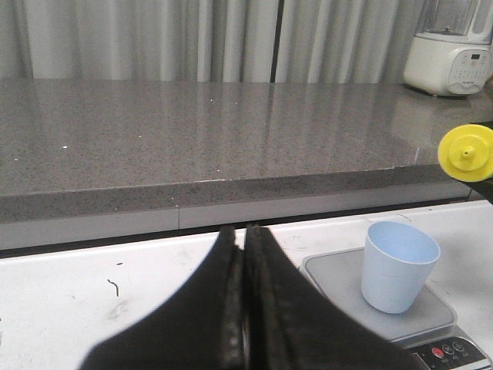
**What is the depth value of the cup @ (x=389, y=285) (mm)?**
Its depth is about 406 millimeters.

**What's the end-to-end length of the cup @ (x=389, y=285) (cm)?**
It measures roughly 10.0 centimeters.

